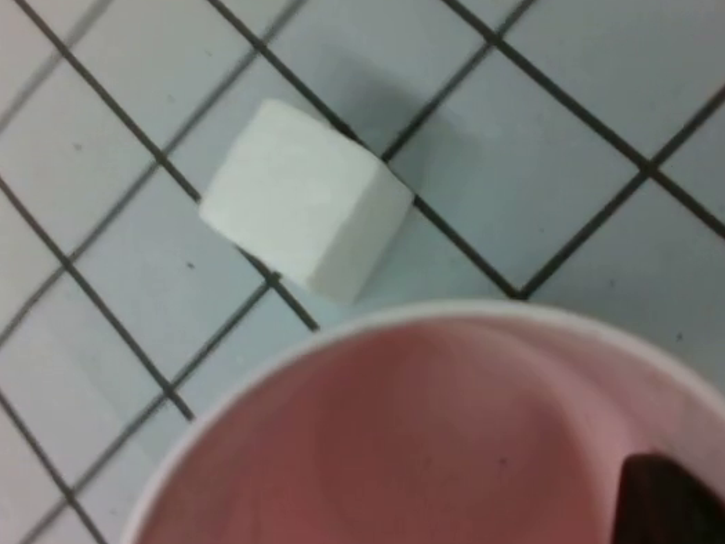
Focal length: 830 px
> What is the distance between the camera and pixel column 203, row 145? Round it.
26 cm.
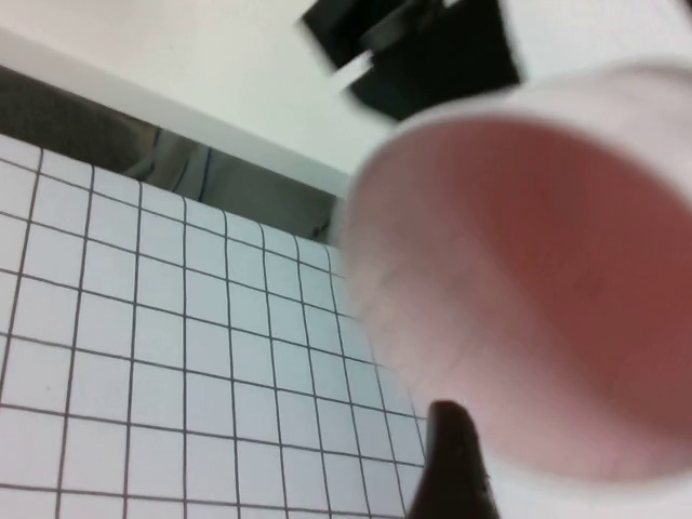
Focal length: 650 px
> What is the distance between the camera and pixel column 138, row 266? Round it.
53 cm.
